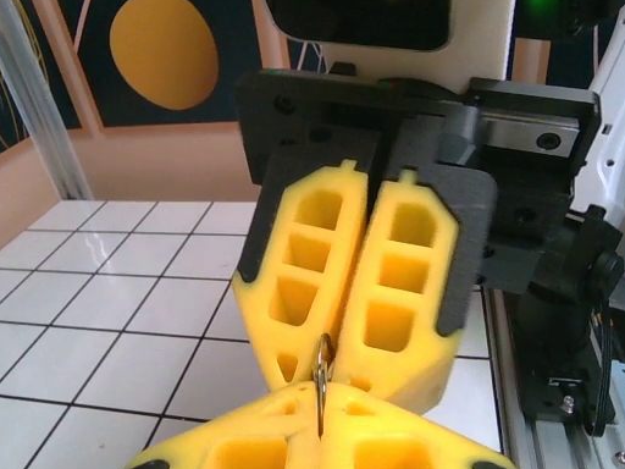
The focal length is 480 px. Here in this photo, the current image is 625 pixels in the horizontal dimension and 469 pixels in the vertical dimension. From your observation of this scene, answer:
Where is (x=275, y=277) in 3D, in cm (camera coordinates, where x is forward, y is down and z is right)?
(11.3, 1.0, -0.9)

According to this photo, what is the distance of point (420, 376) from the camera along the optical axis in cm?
10.2

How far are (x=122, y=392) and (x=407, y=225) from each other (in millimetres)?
446

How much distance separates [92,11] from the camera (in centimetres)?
72.3

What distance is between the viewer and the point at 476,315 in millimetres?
508

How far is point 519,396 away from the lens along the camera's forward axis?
0.422m

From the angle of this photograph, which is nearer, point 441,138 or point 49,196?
point 441,138

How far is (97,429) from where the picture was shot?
443 millimetres

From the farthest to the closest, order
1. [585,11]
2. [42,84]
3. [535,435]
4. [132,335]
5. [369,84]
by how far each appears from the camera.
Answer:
[42,84], [132,335], [535,435], [585,11], [369,84]

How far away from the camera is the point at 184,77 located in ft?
2.469

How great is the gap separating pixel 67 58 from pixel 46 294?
1.306ft

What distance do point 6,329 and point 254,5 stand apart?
53.1 cm

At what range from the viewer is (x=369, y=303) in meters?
0.108

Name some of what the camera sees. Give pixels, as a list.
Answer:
- keyring (321, 369)

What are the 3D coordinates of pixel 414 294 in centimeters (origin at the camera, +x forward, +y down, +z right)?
(10.7, 1.3, 2.3)

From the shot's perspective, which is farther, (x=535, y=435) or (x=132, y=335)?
(x=132, y=335)

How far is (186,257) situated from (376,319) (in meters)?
0.584

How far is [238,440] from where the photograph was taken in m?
0.071
